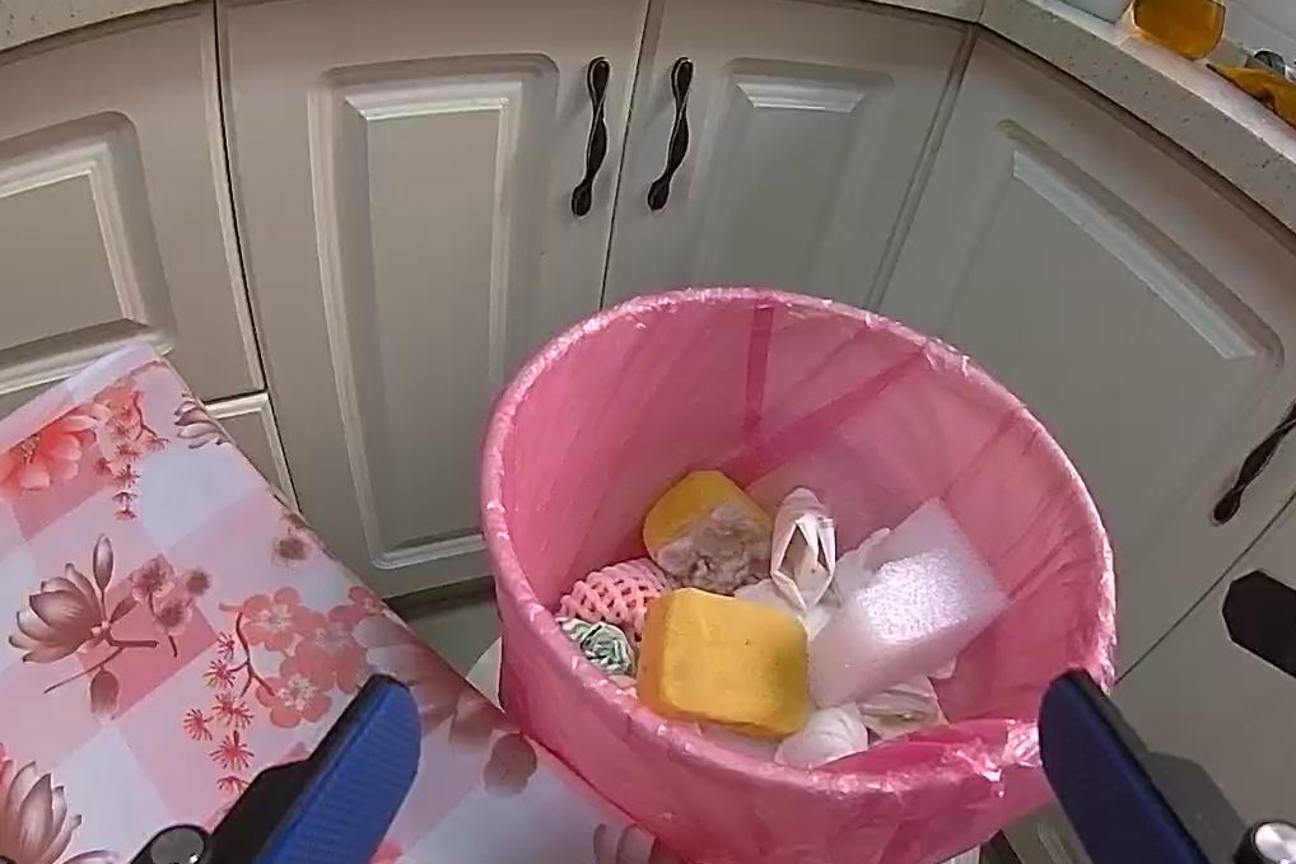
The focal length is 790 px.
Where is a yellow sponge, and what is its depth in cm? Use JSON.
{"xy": [716, 655], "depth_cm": 29.1}
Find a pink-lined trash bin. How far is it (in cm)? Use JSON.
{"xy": [779, 392], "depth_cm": 39.0}
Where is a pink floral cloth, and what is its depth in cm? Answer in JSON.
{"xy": [65, 644], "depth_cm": 22.6}
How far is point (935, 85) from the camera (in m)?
0.631
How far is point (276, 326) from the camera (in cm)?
53.4
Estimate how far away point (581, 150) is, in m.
0.550
